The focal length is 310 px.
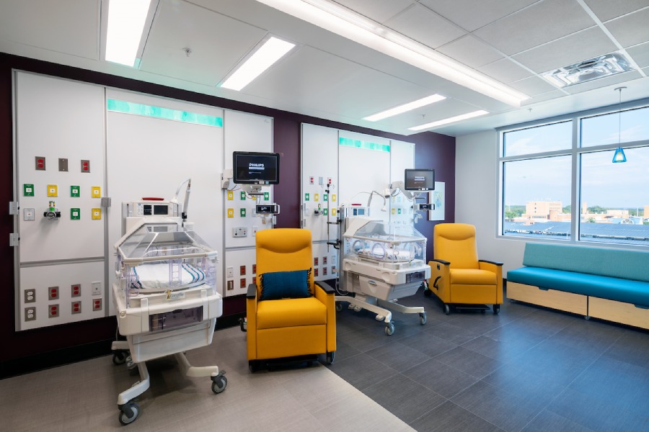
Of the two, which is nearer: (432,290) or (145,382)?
(145,382)

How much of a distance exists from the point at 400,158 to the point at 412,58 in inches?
114

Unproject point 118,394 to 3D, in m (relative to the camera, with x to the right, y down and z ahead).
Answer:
(-1.64, 1.42, 2.49)

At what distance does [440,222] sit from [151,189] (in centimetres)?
529

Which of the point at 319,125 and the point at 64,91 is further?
the point at 319,125

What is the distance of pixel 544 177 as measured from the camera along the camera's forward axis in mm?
5441

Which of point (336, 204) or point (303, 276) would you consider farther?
point (336, 204)

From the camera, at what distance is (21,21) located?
2.26m

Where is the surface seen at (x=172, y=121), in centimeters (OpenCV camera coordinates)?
(-171, -107, 351)

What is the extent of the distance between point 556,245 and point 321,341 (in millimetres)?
4208

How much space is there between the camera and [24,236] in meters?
2.80

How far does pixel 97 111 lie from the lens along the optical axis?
310cm

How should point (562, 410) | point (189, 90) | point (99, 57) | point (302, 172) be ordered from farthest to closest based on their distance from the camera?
point (302, 172)
point (189, 90)
point (99, 57)
point (562, 410)

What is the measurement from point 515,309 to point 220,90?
4.92 m

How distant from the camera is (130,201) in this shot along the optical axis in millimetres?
3090

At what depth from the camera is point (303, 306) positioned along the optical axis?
9.26 ft

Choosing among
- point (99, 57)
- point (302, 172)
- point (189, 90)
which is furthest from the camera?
point (302, 172)

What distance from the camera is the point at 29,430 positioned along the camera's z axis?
2.06 meters

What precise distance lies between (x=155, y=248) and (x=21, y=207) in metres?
1.28

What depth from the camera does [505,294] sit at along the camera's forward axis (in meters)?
5.40

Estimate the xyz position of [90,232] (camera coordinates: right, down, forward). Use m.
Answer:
(-2.31, 0.16, 3.08)

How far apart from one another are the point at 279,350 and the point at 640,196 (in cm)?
540

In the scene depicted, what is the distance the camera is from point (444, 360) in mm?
2953
